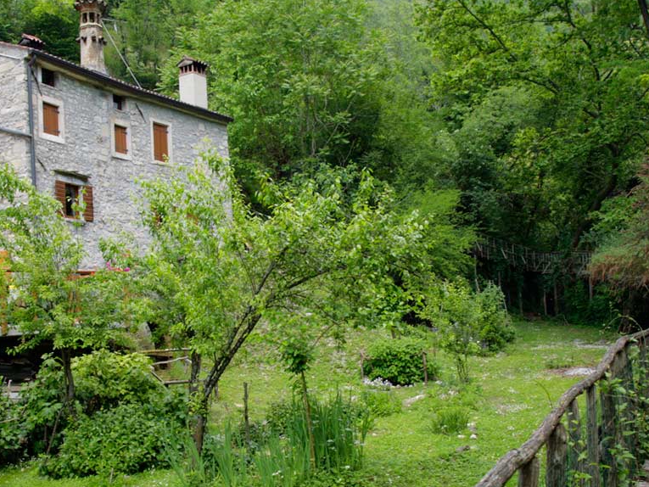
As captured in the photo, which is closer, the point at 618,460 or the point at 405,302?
the point at 618,460

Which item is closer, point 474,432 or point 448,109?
point 474,432

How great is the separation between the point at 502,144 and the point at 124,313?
23.7m

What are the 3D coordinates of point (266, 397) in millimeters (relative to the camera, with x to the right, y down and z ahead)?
(-1175, 3117, 12776)

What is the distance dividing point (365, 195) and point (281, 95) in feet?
68.2

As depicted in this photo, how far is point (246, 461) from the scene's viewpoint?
7949 mm

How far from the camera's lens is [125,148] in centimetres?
2016

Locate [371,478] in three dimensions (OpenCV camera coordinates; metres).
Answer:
(0.56, 2.89, 7.81)

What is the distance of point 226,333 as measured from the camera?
8209 mm

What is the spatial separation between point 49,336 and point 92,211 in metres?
9.80

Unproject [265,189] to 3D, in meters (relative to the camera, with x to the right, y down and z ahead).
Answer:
(-0.77, -0.69, 8.26)

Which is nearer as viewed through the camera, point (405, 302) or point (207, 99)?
point (405, 302)

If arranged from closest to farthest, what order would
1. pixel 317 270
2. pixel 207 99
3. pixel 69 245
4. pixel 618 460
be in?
1. pixel 618 460
2. pixel 317 270
3. pixel 69 245
4. pixel 207 99

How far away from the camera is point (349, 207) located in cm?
2482

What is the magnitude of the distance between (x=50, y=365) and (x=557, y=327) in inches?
826

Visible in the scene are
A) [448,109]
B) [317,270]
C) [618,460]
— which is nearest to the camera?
[618,460]

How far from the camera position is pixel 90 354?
376 inches

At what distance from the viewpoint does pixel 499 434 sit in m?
9.82

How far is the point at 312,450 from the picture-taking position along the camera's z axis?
7669mm

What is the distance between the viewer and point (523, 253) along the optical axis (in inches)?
1131

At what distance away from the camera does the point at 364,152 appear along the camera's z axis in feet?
97.8

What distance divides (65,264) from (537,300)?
2429 cm

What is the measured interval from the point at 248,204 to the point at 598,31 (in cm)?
1630
